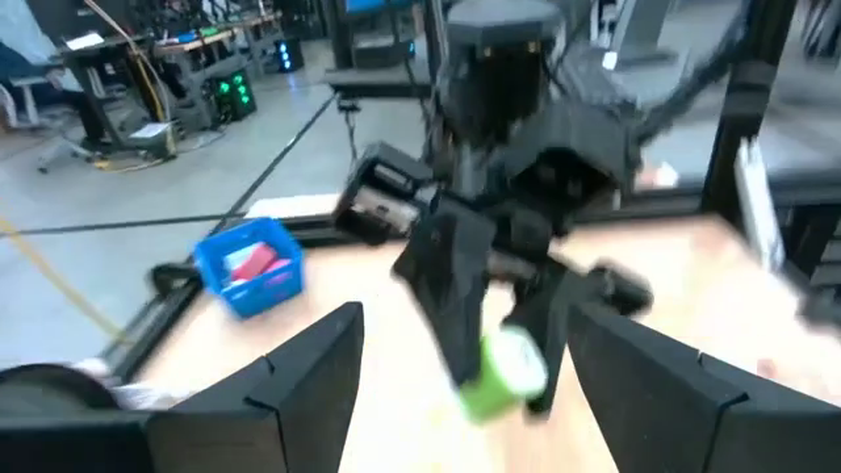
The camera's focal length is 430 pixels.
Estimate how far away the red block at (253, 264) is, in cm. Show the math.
Physical size ≈ 5.2 cm
Opposite edges: (241, 277), (271, 248)
Size in pixels = √((271 − 241)² + (277 − 248)²) = 42 px
Distance from the camera = focal length × physical size ÷ size in pixels = 430 × 5.2 ÷ 42 = 53.2 cm
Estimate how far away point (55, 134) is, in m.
3.908
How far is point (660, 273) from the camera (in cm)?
50.0
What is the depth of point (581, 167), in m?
0.204
